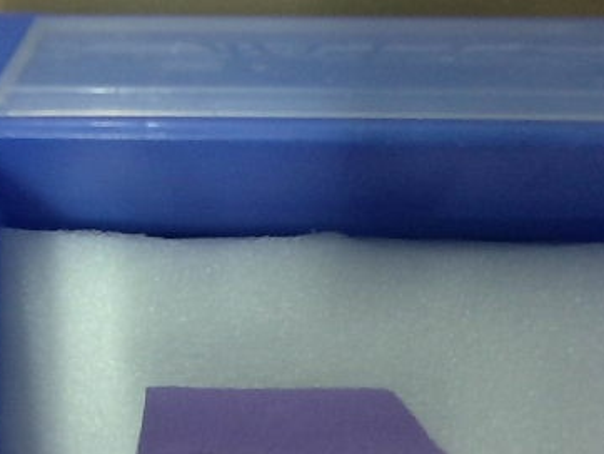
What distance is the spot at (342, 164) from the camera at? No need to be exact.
19 cm

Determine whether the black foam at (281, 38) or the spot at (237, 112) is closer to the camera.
I can't spot any black foam.

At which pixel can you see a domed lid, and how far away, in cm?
I can't tell, because I don't see any domed lid.

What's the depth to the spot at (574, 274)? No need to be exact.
22 cm

